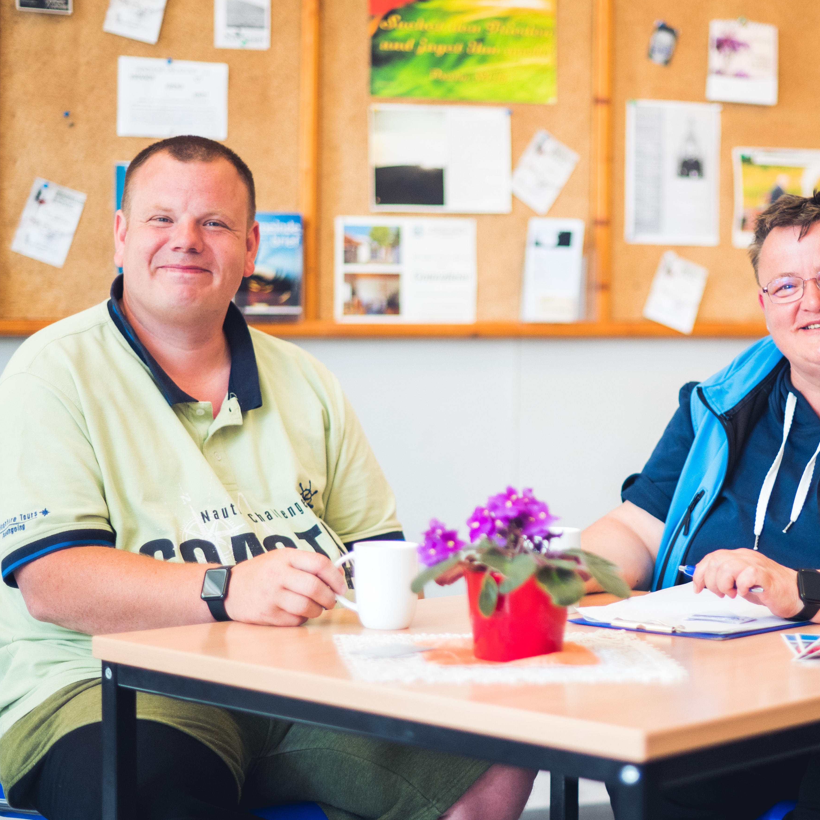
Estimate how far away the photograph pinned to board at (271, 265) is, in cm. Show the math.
Opposite edges: (269, 212), (267, 319)
Real size ≈ 25.3 cm
Size in pixels = √((269 − 267)² + (319 − 212)²) = 107 px
Focal length ≈ 1220 px
Distance = focal length × real size ÷ size in pixels = 1220 × 25.3 ÷ 107 = 288.5 cm
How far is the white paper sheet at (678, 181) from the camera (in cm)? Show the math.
Opposite edges: (673, 101), (672, 244)
Real size ≈ 36.9 cm
Size in pixels = √((673 − 672)² + (244 − 101)²) = 143 px
Distance = focal length × real size ÷ size in pixels = 1220 × 36.9 ÷ 143 = 314.8 cm
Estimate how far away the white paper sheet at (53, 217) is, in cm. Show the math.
Opposite edges: (61, 185), (35, 259)
Real size ≈ 17.7 cm
Size in pixels = √((61 − 35)² + (259 − 185)²) = 78 px
Distance = focal length × real size ÷ size in pixels = 1220 × 17.7 ÷ 78 = 276.8 cm
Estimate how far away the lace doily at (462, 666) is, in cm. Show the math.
Opposite edges: (341, 658), (672, 658)
Real size ≈ 33.2 cm
Size in pixels = 672 − 341 = 331 px
Distance = focal length × real size ÷ size in pixels = 1220 × 33.2 ÷ 331 = 122.4 cm
